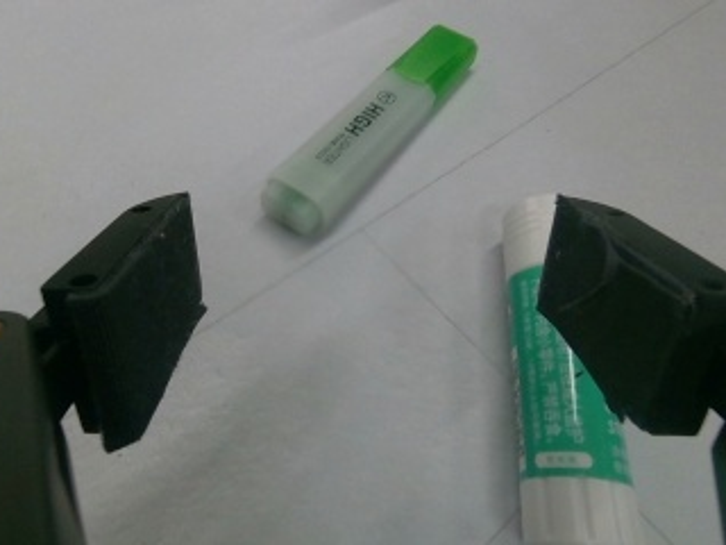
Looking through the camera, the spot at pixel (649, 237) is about 86 millimetres away.
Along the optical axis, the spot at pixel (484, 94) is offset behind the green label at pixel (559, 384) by 89 millimetres.
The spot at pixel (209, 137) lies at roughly 185 millimetres from the camera.
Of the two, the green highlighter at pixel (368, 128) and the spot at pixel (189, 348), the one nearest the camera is the spot at pixel (189, 348).
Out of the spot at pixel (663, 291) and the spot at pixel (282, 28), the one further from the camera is the spot at pixel (282, 28).
